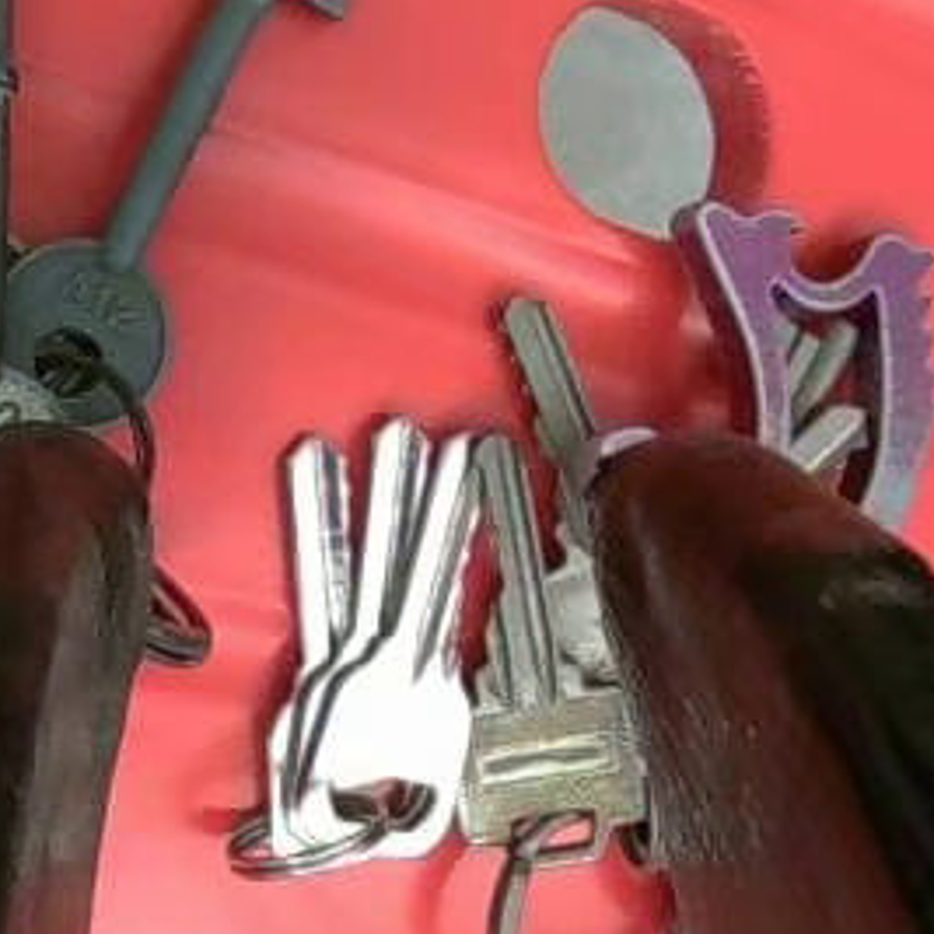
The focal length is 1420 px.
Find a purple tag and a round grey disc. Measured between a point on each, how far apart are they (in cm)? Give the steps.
Purple tag: at (809, 355), depth ≈ 16.8 cm
Round grey disc: at (631, 117), depth ≈ 15.9 cm
Offset in the image plane ≈ 3.5 cm
Depth offset = 16.8 - 15.9 = 0.9 cm
Straight-line distance = sqrt(offset in the image plane^2 + depth offset^2) = sqrt(3.5^2 + 0.9^2) = 3.6 cm
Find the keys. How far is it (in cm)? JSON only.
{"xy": [404, 627], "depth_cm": 14.9}
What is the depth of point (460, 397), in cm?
15.3
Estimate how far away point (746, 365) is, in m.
0.161
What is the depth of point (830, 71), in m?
0.169
